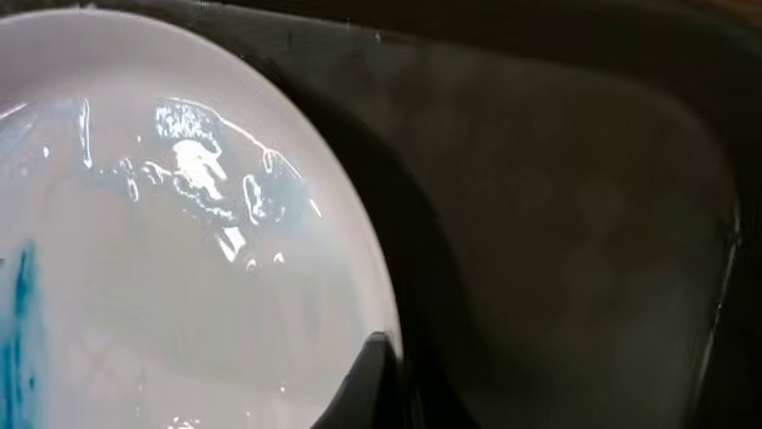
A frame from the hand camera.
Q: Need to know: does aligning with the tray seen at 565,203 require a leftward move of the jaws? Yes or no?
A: no
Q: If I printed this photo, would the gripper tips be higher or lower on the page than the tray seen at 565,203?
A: lower
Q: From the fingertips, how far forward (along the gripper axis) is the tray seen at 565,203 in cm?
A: 2.0cm
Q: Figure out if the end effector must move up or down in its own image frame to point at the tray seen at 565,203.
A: up
